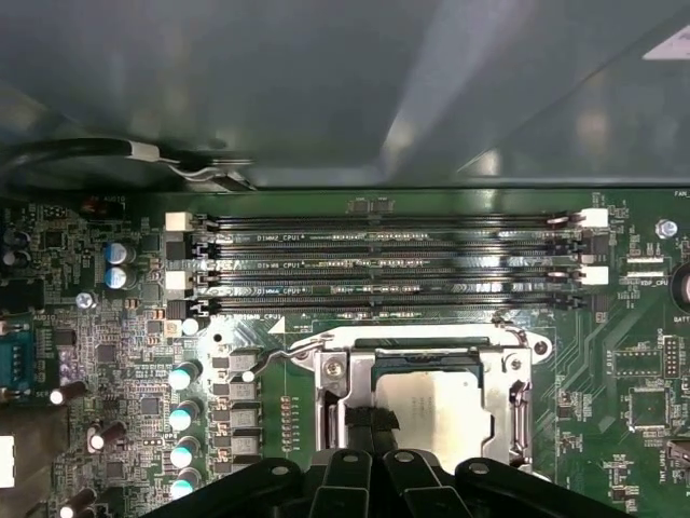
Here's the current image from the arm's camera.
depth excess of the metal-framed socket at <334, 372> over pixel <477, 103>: 77 millimetres
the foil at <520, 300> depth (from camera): not in this picture
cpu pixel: <431, 416>
